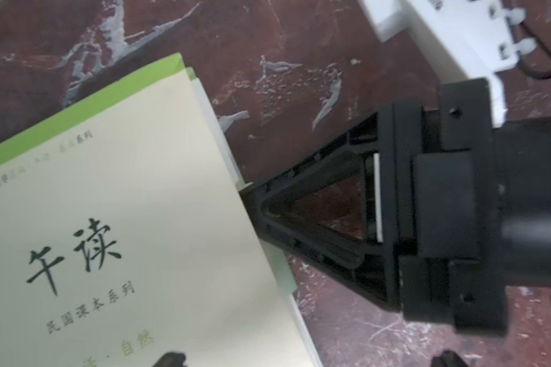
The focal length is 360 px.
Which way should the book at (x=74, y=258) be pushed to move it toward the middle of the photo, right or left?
Right.
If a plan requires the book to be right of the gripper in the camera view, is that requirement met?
No.
